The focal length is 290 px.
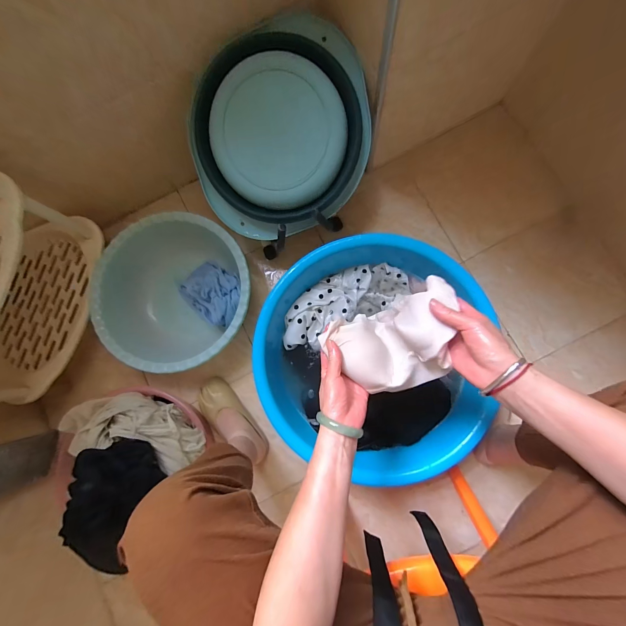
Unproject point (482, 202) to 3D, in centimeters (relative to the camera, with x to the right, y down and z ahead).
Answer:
(43.0, -27.9, 73.7)

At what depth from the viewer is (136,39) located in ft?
1.801

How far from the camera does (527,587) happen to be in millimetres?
335

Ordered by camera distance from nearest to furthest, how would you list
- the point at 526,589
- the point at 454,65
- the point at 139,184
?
the point at 526,589 → the point at 454,65 → the point at 139,184

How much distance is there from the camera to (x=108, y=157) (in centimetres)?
71.3

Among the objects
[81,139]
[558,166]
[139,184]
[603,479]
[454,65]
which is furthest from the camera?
[139,184]

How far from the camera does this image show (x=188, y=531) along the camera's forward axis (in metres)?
0.292

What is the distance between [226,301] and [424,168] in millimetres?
613

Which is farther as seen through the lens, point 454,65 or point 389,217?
point 389,217

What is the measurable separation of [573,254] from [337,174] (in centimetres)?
60.5

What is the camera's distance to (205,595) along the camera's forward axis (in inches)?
11.20

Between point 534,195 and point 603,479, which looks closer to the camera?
point 603,479

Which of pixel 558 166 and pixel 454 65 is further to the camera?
pixel 558 166

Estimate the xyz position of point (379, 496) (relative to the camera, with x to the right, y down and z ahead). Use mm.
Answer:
(162, 447, 713)

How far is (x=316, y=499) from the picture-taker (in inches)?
13.38

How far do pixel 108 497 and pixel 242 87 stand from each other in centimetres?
78.5

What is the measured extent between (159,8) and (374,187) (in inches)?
21.89

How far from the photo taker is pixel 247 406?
2.548ft

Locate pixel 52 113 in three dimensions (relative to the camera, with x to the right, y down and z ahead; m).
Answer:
(-0.502, -0.384, 0.568)

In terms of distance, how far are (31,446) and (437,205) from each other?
1.109m

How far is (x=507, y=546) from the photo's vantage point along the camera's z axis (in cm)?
37.5

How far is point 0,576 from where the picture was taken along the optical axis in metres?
0.565

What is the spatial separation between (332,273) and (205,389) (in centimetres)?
43.4
